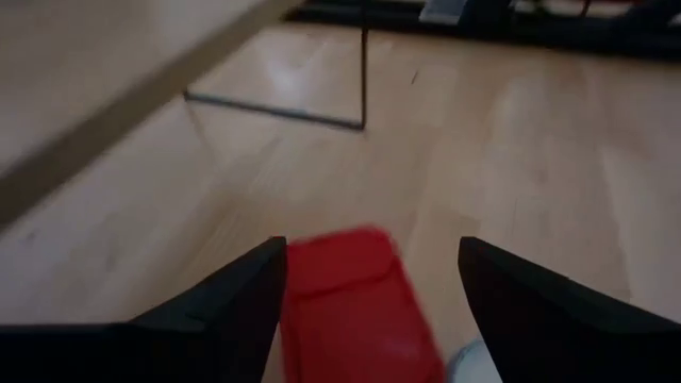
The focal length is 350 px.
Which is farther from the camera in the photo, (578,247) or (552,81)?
(552,81)

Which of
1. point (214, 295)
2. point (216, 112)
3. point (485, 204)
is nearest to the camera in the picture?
point (214, 295)

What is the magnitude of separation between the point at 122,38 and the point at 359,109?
0.797ft

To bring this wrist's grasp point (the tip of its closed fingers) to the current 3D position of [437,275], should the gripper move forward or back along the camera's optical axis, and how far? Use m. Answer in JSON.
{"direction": "forward", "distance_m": 0.104}

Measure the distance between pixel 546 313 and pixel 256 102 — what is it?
340 millimetres

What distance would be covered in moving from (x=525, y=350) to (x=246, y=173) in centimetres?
24.6

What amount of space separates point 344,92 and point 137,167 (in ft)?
0.690

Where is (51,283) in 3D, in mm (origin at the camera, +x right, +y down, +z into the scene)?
(-186, 57, 218)

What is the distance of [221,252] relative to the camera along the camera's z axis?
0.756 feet

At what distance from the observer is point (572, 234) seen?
231 millimetres

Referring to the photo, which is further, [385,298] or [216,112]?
[216,112]

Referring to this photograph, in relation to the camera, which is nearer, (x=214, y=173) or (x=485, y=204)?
(x=485, y=204)

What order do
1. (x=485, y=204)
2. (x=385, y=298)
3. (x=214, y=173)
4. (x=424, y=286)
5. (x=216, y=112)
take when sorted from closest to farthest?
(x=385, y=298) → (x=424, y=286) → (x=485, y=204) → (x=214, y=173) → (x=216, y=112)

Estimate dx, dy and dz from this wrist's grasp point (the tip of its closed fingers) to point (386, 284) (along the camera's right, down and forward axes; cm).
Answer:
(0.5, 1.3, 1.2)

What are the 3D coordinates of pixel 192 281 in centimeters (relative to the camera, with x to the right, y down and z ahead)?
(-9.5, 5.5, 21.6)

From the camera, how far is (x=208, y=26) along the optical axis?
13.0 cm

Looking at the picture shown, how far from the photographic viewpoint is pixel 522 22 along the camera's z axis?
0.426 m

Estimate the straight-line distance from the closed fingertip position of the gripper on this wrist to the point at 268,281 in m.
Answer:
0.037

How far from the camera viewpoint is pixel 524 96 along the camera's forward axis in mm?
353

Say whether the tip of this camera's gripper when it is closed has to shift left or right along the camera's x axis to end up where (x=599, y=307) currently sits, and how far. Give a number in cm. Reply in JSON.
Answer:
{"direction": "right", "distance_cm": 3.7}

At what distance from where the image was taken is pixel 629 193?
256 millimetres

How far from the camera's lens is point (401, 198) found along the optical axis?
0.850 ft

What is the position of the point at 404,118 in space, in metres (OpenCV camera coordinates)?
(0.059, -0.073, 0.331)

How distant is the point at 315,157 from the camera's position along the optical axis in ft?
0.968

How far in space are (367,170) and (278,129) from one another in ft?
0.333

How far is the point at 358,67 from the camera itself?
0.404 metres

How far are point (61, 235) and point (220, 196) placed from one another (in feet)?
0.372
